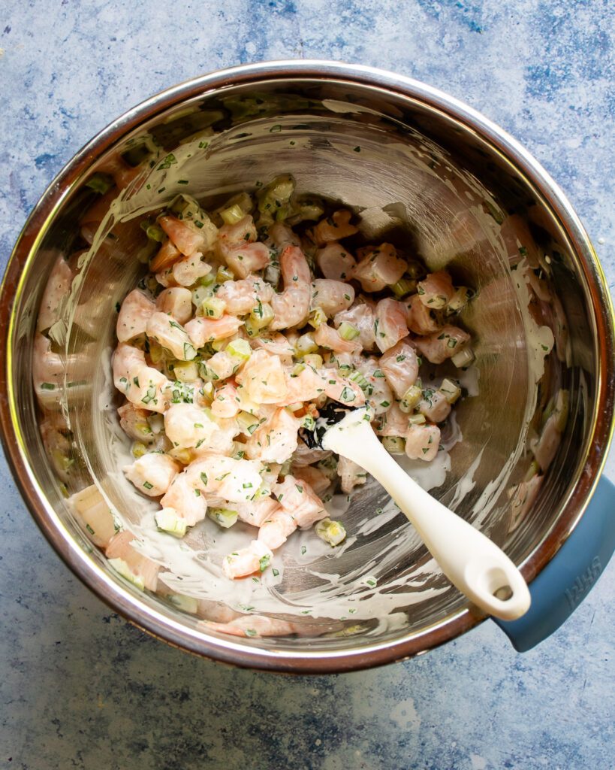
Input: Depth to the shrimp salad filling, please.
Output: 424 mm.
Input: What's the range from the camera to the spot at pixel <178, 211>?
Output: 429 mm.
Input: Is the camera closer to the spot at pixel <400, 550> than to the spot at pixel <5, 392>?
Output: No.
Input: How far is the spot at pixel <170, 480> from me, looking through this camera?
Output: 433 mm.
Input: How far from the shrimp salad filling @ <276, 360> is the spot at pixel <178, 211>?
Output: 69 mm.
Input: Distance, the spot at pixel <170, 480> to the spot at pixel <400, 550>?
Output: 94 mm.
